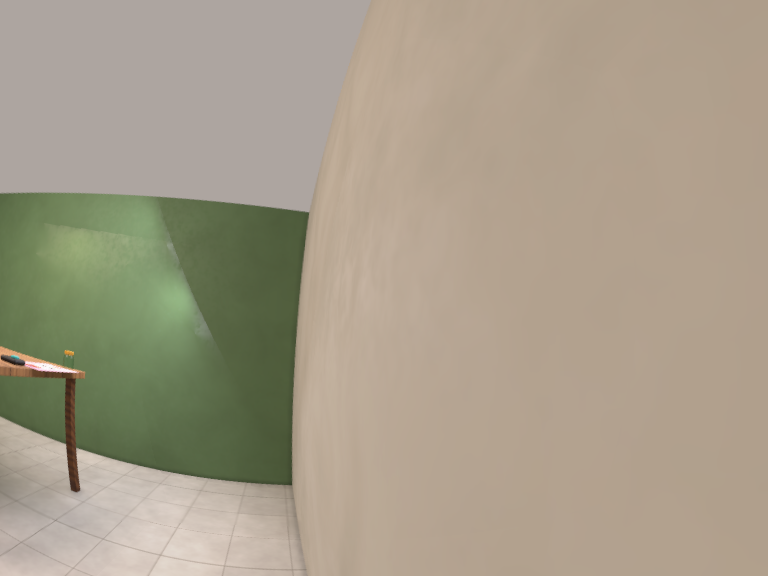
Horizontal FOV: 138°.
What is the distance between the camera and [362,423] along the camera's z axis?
13.71 inches

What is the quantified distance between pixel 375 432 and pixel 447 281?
7.38 inches

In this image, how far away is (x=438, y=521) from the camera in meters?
0.161

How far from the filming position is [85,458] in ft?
4.598

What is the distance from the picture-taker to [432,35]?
256 millimetres

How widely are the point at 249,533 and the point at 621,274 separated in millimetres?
1875

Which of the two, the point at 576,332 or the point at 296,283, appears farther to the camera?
the point at 296,283

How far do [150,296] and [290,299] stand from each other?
1.175m

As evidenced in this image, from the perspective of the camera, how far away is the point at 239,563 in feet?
3.009

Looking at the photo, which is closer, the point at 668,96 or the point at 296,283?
the point at 668,96

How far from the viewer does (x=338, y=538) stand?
421mm

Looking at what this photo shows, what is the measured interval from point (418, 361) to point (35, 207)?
392.9 cm

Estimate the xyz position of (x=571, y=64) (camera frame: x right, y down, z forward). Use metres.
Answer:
(0.081, -0.096, 0.097)

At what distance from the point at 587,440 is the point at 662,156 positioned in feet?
0.309

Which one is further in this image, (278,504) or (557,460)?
(278,504)

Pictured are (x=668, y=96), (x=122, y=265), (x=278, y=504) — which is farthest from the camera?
(x=122, y=265)

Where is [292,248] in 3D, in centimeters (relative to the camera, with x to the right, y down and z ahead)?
(-75.1, -32.4, 253.6)

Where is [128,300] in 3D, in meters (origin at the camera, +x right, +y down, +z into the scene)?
(-2.044, 0.100, 1.984)

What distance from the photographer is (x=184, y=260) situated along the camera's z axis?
221.9 cm

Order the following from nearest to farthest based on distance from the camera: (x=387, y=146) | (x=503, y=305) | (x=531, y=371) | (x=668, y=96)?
(x=668, y=96), (x=531, y=371), (x=503, y=305), (x=387, y=146)

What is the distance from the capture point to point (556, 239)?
0.112 metres

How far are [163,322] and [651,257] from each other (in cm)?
268.1

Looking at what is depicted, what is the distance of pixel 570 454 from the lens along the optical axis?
8.9cm
